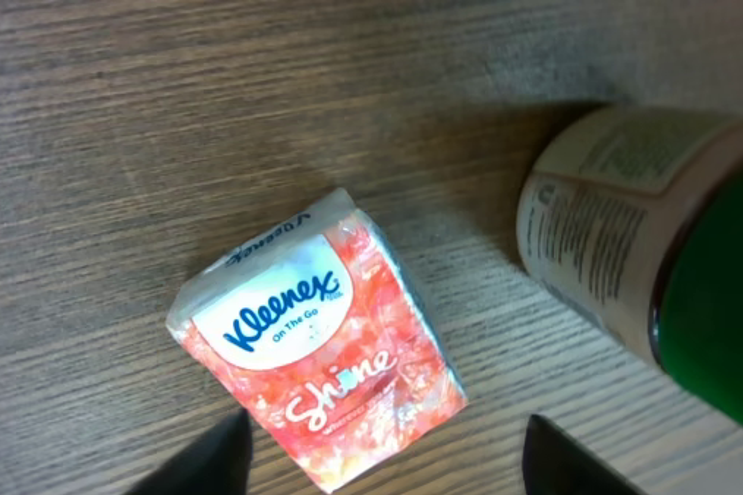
Suppose the picture is rotated 180 degrees. Which side of the gripper would the jar then be on, left or right?
Answer:
Left.
Which direction, left or right from the camera's perspective, does the jar travel if someone pushes it directly toward the package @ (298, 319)?
Answer:
Left.
